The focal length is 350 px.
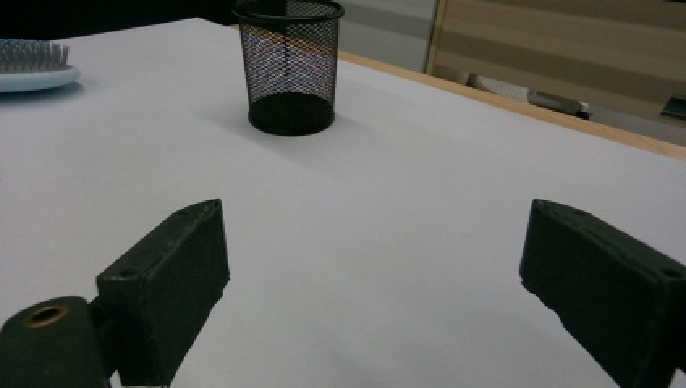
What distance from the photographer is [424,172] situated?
0.916 feet

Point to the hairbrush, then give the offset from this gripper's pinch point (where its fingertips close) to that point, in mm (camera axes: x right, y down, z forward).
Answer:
(38,67), offset (-312, -133, 236)

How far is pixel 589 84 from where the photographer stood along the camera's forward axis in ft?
3.924

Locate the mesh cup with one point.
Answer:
(290, 65)

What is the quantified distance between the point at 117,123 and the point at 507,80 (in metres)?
1.379

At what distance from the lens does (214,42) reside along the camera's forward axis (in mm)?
522

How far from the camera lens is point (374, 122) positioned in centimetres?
34.3

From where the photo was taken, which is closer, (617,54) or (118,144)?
(118,144)

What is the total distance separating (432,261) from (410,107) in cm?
21.6

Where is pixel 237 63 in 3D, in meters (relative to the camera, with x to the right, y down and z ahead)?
(-0.136, -0.167, 0.453)

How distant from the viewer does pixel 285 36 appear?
260 millimetres

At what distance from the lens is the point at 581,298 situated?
79 mm

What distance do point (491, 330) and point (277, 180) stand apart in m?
0.168

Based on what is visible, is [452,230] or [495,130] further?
[495,130]

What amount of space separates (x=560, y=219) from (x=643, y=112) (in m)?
1.437

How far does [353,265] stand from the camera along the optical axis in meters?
0.199

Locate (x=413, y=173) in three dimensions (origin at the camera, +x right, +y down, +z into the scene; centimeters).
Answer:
(5.6, -1.5, 27.6)

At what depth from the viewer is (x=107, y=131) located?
0.299 meters

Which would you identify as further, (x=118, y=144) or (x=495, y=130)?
(x=495, y=130)
